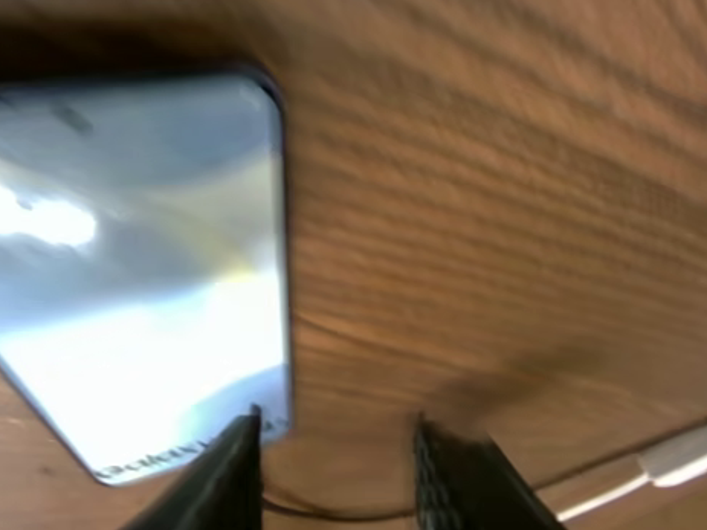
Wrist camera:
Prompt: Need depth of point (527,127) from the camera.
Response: Looks like 5.0 inches.

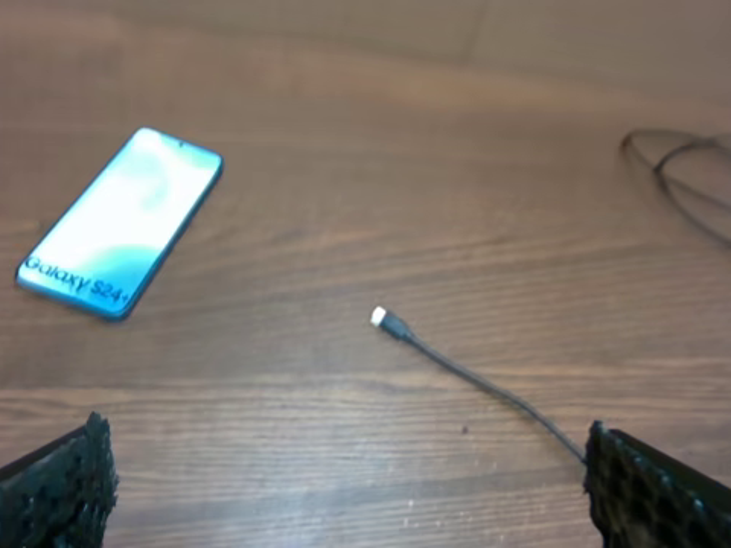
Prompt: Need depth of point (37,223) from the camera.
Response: Looks like 13.1 inches.

